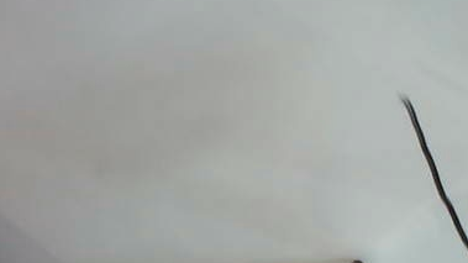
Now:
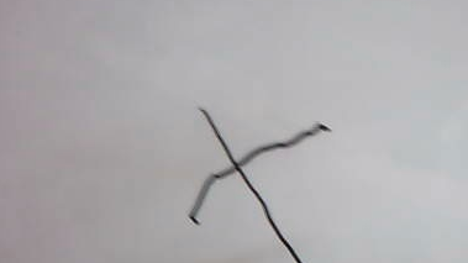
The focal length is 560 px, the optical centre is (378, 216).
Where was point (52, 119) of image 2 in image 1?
[169, 84]
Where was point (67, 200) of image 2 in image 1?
[182, 201]
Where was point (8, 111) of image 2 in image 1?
[109, 65]
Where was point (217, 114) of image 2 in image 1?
[428, 112]
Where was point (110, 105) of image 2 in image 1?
[254, 75]
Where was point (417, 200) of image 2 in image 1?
out of view
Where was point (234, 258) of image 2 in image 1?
out of view
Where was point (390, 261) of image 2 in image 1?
out of view
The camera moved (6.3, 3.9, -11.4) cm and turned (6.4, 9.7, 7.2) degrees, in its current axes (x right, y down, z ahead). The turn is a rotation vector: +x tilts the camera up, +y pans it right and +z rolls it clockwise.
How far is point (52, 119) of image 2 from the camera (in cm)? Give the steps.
Same point in image 1: (169, 84)
Lens distortion: small
With the camera's turn undone = (169, 84) rotated by (-6.4, -9.7, -7.2) degrees = (45, 175)
Shift in y = 175 - 119 = 56 px
Pixels from centre = 175 - 216 = -41 px
Depth = (focal length * move down - pixels from centre * move ahead) / shift = (560 * 3.9 - (-41) * (-11.4)) / 56 = (2184 - 467.4) / 56 = 1716.6 / 56 = 30.7 cm
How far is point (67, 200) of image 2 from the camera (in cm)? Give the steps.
Same point in image 1: (182, 201)
Lens distortion: small
With the camera's turn undone = (182, 201) rotated by (-6.4, -9.7, -7.2) degrees = (70, 298)
Shift in y = 298 - 200 = 98 px
Pixels from centre = 298 - 216 = 82 px
Depth = (focal length * move down - pixels from centre * move ahead) / shift = (560 * 3.9 - 82 * (-11.4)) / 98 = (2184 - (-934.8)) / 98 = 3118.8 / 98 = 31.8 cm
